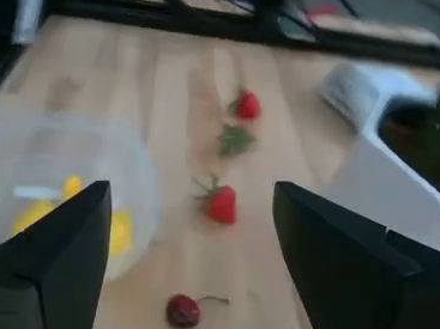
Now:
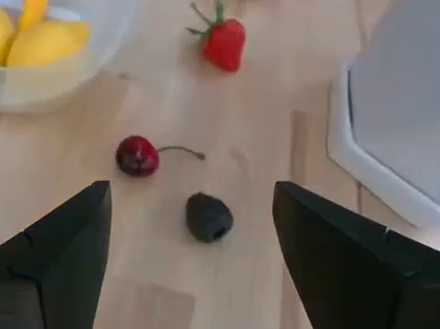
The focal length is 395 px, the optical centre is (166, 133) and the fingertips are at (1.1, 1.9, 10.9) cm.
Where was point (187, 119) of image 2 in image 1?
[208, 271]
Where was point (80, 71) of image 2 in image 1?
[133, 252]
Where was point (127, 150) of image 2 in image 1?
[174, 307]
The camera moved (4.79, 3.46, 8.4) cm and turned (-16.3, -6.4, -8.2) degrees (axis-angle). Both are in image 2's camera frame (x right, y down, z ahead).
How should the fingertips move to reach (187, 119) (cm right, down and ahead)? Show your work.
In image 1: (208, 271)
Lens distortion: small
Without the rotation = (208, 271) rotated by (16.3, 6.4, 8.2) degrees = (238, 162)
Parallax in x = 238 - 187 = 51 px
Pixels from centre = 238 - 166 = 72 px
Depth = (focal length * move right - pixels from centre * move ahead) / parallax = (395 * 4.79 - 72 * 8.4) / 51 = (1892.05 - 604.8) / 51 = 1287.25 / 51 = 25.2 cm
Right of the camera = (x - centre x) * depth / focal length = (187 - 166) * 25.2 / 395 = 1.3 cm
Down from the camera = (y - centre y) * depth / focal length = (119 - 133) * 25.2 / 395 = -0.9 cm
From the fingertips = (right, down, depth) - fingertips = (1.3, -0.9, 25.2) - (1.1, 1.9, 10.9) = (0.2, -2.8, 14.3) cm
Would closing now pinch that exact spot? no
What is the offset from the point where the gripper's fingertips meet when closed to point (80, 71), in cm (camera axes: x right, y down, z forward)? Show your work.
In image 1: (133, 252)
Lens distortion: small
Without the rotation = (133, 252) rotated by (16.3, 6.4, 8.2) degrees = (170, 134)
Parallax in x = 170 - 80 = 90 px
Pixels from centre = 170 - 166 = 4 px
Depth = (focal length * move right - pixels from centre * move ahead) / parallax = (395 * 4.79 - 4 * 8.4) / 90 = (1892.05 - 33.6) / 90 = 1858.45 / 90 = 20.6 cm
Right of the camera = (x - centre x) * depth / focal length = (80 - 166) * 20.6 / 395 = -4.5 cm
Down from the camera = (y - centre y) * depth / focal length = (71 - 133) * 20.6 / 395 = -3.2 cm
From the fingertips = (right, down, depth) - fingertips = (-4.5, -3.2, 20.6) - (1.1, 1.9, 10.9) = (-5.6, -5.1, 9.7) cm
Would closing now pinch that exact spot? no
